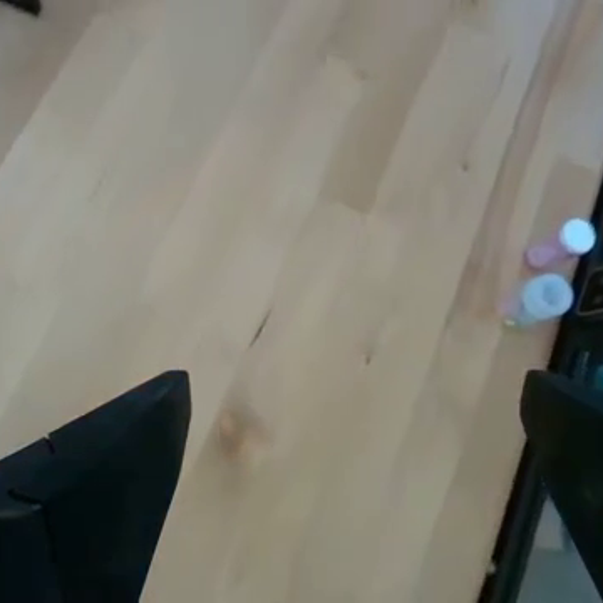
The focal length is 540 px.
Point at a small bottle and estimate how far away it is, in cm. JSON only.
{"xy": [573, 242], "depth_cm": 41.2}
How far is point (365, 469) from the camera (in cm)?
41.4
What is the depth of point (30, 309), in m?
0.40
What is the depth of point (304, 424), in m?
0.41
